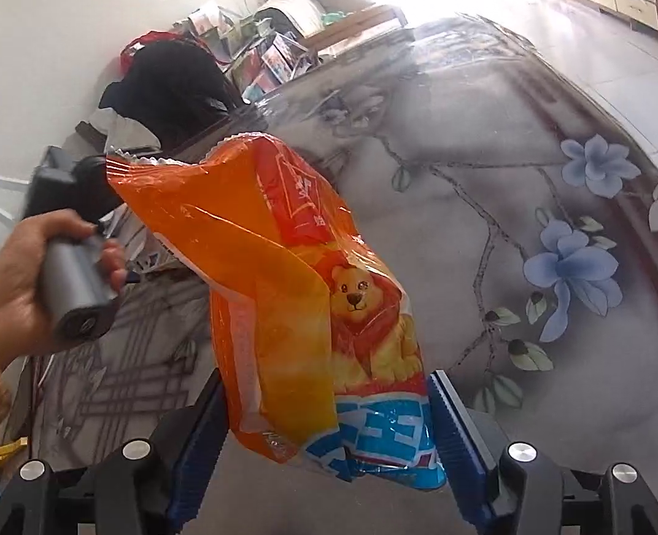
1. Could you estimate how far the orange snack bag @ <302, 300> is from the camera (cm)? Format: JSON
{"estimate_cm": 8.8}
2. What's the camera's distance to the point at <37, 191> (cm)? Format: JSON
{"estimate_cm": 20.1}
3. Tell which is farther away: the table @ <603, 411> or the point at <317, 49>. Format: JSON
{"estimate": "point at <317, 49>"}
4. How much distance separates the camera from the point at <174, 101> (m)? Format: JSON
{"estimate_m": 0.806}
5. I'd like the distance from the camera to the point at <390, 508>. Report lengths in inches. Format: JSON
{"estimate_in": 5.6}
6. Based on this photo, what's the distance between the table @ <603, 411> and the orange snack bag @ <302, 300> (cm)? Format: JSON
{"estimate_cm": 13.8}
